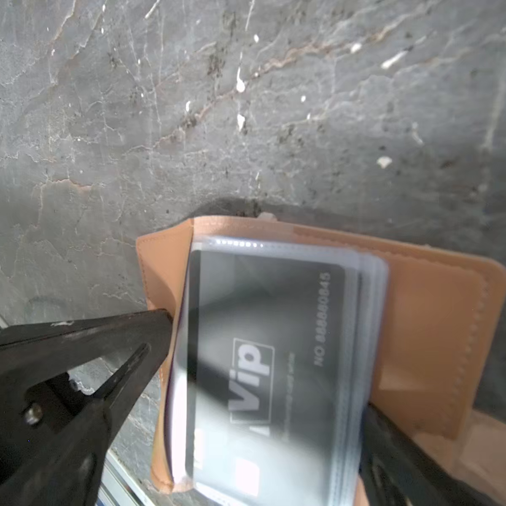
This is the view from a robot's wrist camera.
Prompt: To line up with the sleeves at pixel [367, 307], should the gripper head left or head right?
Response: Right.

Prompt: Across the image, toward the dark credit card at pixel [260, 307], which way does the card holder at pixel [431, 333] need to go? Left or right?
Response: Left.

